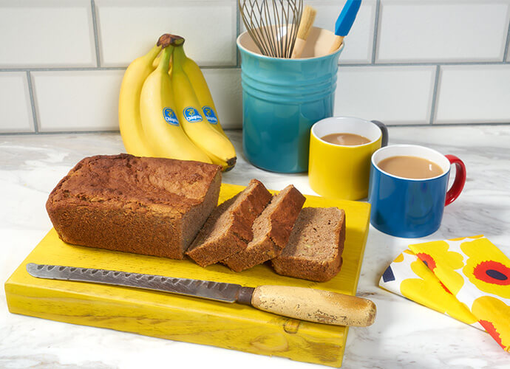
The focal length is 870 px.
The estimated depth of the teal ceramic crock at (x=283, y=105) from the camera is one hundred two centimetres.
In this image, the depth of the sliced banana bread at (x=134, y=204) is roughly eighty-eight centimetres.
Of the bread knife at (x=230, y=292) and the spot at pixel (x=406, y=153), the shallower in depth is the bread knife at (x=230, y=292).
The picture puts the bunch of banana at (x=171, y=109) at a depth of one hundred five centimetres.
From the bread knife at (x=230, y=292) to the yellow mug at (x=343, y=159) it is twenty-four centimetres.
